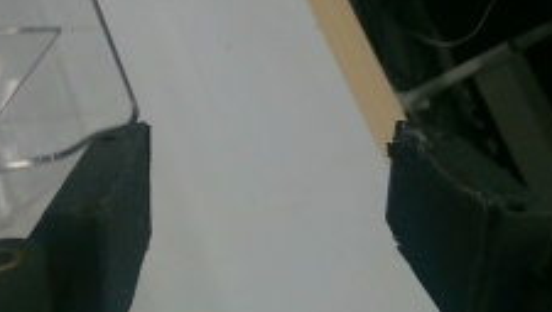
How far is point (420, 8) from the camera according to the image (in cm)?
172.8

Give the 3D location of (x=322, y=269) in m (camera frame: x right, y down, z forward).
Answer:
(0.026, 0.065, 0.315)

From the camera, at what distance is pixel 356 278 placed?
33.2 centimetres

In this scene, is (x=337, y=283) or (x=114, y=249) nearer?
(x=114, y=249)

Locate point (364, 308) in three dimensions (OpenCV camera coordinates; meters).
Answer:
(0.051, 0.090, 0.326)

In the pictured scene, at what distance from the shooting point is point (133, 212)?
85mm

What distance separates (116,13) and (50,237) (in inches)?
9.55

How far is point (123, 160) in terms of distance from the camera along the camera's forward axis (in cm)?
8.3

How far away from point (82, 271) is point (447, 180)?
0.055m

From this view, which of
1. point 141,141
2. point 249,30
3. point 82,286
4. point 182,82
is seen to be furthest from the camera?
point 249,30

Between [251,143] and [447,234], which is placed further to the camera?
[251,143]

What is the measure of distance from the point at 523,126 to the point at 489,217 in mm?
1481

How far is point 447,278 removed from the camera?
0.279ft

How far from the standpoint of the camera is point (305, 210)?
325 millimetres

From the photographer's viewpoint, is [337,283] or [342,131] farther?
[342,131]

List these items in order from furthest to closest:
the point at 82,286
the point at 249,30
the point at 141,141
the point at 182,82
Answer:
the point at 249,30 > the point at 182,82 > the point at 141,141 > the point at 82,286

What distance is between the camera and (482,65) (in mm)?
1486

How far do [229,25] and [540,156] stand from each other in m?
1.266

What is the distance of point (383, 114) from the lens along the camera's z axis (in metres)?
0.452

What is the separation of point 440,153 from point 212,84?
23.6 centimetres

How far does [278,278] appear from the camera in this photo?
291 mm

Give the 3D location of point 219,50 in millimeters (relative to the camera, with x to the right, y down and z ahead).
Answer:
(-36, -66, 329)

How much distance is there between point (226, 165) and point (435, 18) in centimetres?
155.4
